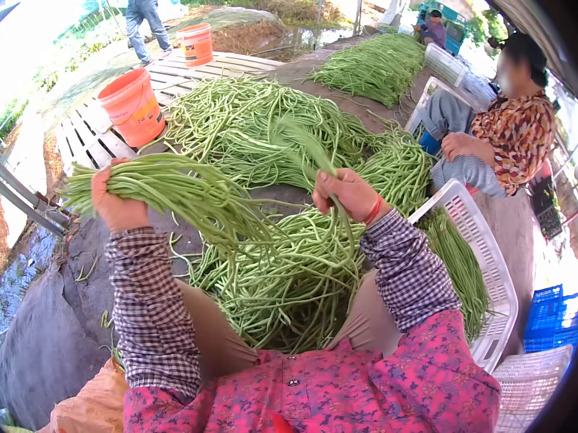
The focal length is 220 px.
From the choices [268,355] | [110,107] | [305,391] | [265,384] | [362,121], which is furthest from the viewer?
[362,121]

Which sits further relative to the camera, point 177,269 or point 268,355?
point 177,269

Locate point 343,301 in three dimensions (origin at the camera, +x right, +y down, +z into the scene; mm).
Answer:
(150, 227, 556)

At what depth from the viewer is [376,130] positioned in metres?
1.157

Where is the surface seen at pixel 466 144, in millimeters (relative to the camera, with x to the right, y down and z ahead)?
(557, -217, 496)

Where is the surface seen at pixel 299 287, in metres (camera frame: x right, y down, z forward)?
(0.029, 0.177, 0.532)

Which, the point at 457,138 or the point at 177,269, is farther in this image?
the point at 177,269

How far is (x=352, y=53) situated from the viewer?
4.344 feet

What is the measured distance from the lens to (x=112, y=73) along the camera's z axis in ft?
5.905

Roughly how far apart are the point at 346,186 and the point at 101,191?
1.111 ft

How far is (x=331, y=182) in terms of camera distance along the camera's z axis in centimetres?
31.8

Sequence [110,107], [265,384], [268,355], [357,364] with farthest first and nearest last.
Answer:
1. [110,107]
2. [268,355]
3. [357,364]
4. [265,384]

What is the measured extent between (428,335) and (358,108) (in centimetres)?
131.6

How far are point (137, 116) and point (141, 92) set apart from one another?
14.0cm

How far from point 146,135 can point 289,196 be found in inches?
33.80

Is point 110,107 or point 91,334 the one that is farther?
point 110,107

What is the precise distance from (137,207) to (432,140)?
49.85 inches

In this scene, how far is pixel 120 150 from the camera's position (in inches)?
38.58

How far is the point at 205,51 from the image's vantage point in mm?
1451

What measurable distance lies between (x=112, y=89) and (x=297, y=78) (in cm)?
119.6

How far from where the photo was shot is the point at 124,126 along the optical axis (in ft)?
2.742

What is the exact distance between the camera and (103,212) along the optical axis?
207 millimetres

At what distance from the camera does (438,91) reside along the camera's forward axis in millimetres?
745
